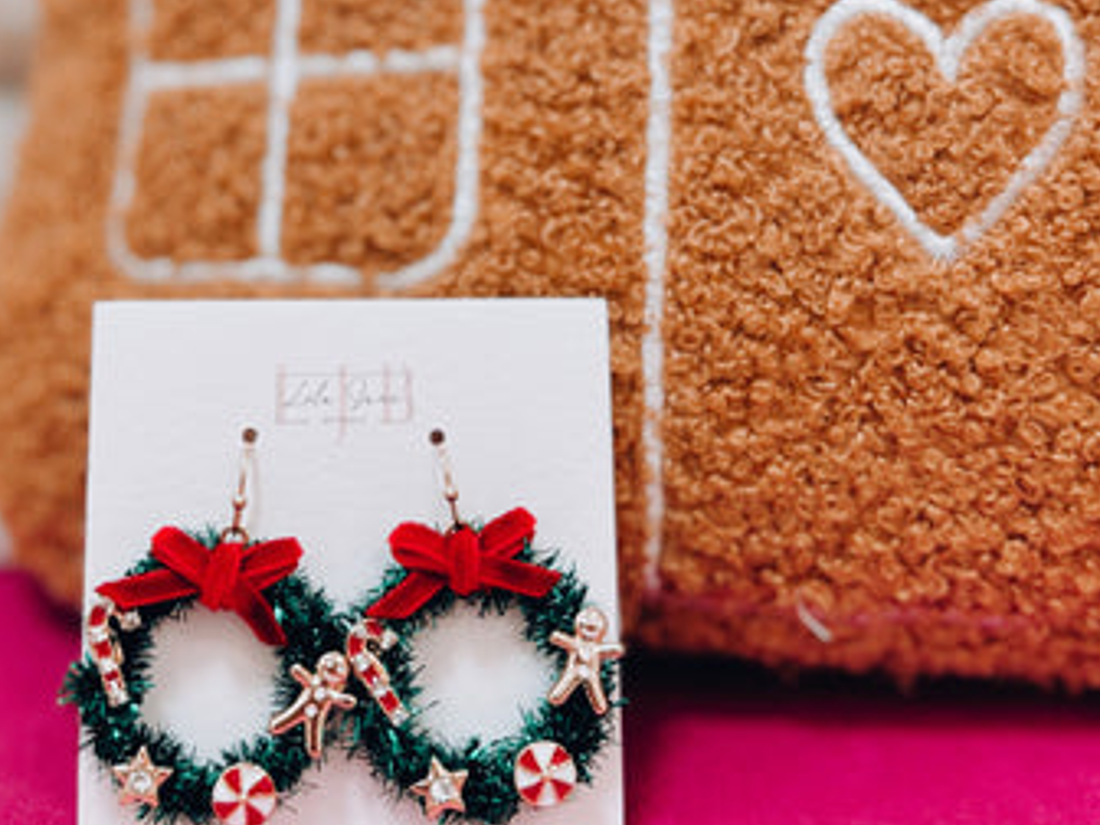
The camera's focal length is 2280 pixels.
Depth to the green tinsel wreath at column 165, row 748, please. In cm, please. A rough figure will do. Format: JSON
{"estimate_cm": 37}

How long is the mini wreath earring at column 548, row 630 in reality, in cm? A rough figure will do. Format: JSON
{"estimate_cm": 6}

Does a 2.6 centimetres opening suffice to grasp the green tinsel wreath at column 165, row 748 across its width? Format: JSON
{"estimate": false}

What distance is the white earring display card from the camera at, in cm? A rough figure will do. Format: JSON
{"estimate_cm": 38}

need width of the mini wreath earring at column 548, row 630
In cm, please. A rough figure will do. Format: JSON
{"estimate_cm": 4}

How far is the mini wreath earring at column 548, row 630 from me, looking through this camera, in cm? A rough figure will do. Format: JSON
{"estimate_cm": 37}

